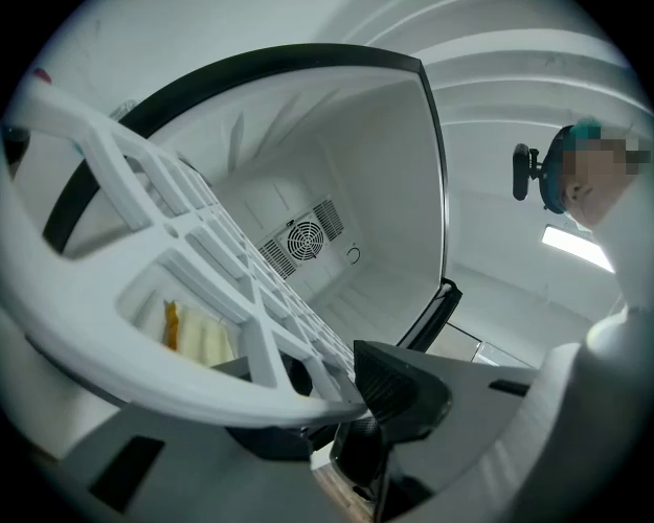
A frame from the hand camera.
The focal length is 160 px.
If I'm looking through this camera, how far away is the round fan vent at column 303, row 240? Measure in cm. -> 32.1 cm
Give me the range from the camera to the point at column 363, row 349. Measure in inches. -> 3.2 in
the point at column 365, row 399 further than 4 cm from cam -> Yes
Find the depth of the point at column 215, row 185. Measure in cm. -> 19.3 cm
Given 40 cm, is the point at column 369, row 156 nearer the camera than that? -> Yes
